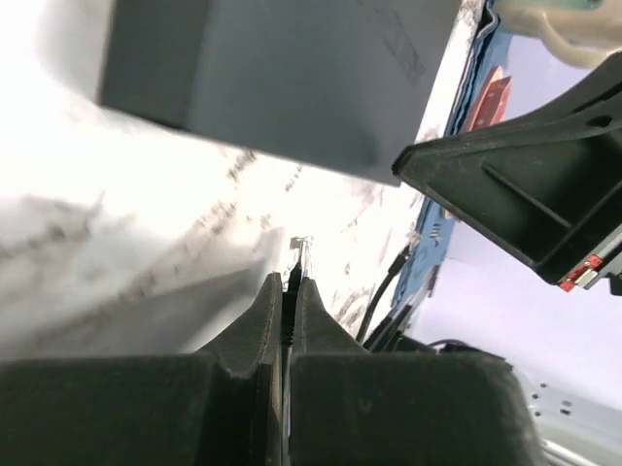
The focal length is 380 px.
Question: Verify: the small plug seen at 299,249 has smaller depth from the camera than pixel 127,82. Answer yes or no.
Answer: No

Question: From the camera's point of view, which is nearer: pixel 567,349 or pixel 293,259?
Answer: Pixel 293,259

Question: distance from the small plug seen at 299,249 to pixel 334,223? Report lengths in millimetres.
Answer: Approx. 41 mm

Question: Would you say pixel 28,315 or pixel 334,223 is farther from the camera?
Answer: Pixel 334,223

Question: I need to know: is pixel 36,188 over 120 mm from the camera? Answer yes or no.
Answer: No

Question: Give me the direct distance from pixel 28,315 to pixel 36,188. Report lengths in millimetres.
Answer: Approx. 27 mm

Question: distance from camera to pixel 322,327? Report lengths in millimetres.
Answer: Approx. 92 mm

